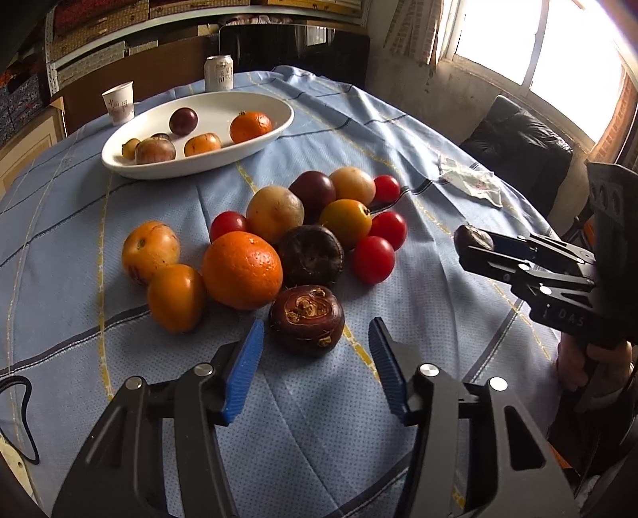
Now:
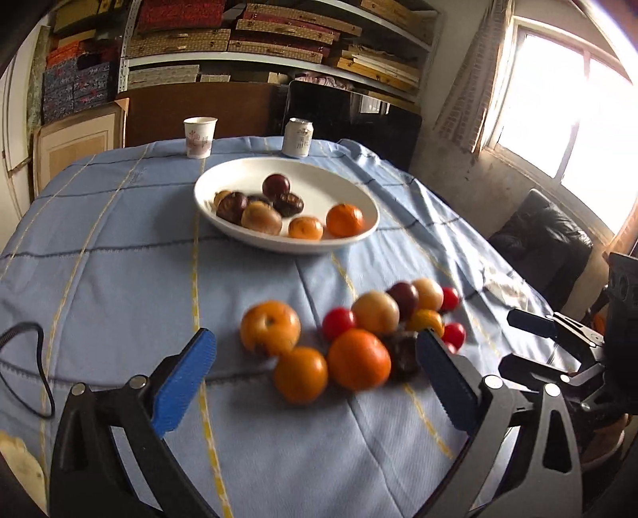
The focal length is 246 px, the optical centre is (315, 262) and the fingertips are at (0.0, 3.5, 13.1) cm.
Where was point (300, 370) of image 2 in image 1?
[165, 289]
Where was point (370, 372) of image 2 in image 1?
[241, 277]
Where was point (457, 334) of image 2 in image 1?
[395, 225]
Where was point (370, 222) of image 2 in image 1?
[279, 123]
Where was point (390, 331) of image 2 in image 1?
[289, 228]
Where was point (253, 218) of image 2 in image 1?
[143, 152]
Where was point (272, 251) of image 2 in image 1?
[169, 177]
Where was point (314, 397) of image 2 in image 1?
[190, 321]
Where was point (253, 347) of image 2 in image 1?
[129, 275]
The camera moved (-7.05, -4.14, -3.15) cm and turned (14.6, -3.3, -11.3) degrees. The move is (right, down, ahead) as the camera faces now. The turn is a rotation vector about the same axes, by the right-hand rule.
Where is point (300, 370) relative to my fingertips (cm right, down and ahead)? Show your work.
Match in image 1: (165, 289)
Lens distortion: too large to triangulate
Depth ≈ 14.4 cm
Right of the camera ≈ -0.9 cm
Down from the camera ≈ 6.8 cm
Offset = (right, down, depth) - fingertips = (-0.9, 6.8, 14.4) - (0.0, 3.5, 13.1) = (-0.9, 3.3, 1.3) cm
Is that point where the fingertips would close? no
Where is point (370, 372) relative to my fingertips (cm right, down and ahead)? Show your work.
Match in image 1: (241, 277)
Lens distortion: small
Corrected for the turn = (241, 277) rotated by (-14.6, 3.3, 11.3) degrees = (246, 327)
Parallax in x = 246 - 370 = -124 px
Pixels from centre = 246 - 315 = -69 px
Depth = (focal length · move right - pixels from centre · move ahead) / parallax = (246 · (-7.05) - (-69) · (-3.15)) / (-124) = (-1734.3 - 217.35) / (-124) = -1951.65 / (-124) = 15.7 cm
Right of the camera ≈ 3.8 cm
Down from the camera ≈ 7.7 cm
Offset = (right, down, depth) - fingertips = (3.8, 7.7, 15.7) - (0.0, 3.5, 13.1) = (3.8, 4.2, 2.6) cm
Is that point where the fingertips would close? no
